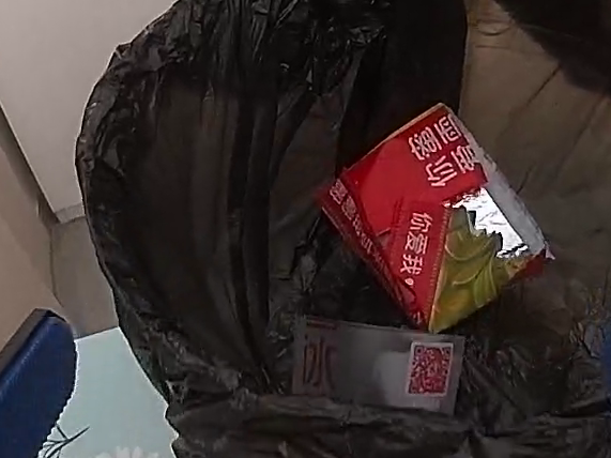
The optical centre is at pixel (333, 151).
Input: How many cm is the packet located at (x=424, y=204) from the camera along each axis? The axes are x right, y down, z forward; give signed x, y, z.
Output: (4.5, 3.8, 33.6)
